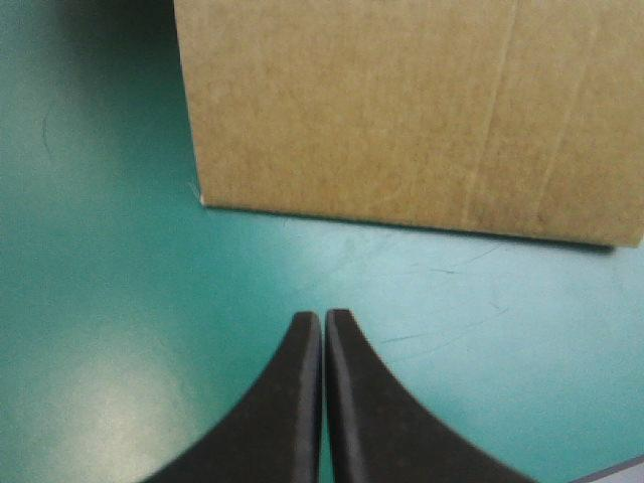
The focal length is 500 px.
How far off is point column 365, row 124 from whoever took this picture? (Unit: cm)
17.3 centimetres, roughly.
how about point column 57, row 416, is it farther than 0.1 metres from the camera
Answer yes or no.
yes
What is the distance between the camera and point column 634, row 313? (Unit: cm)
Depth: 20.1 centimetres.
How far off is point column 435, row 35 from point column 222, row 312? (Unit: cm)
Around 13.0 centimetres.
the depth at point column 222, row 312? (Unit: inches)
Roughly 7.9 inches from the viewpoint.
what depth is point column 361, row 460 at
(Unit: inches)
Around 2.4 inches.
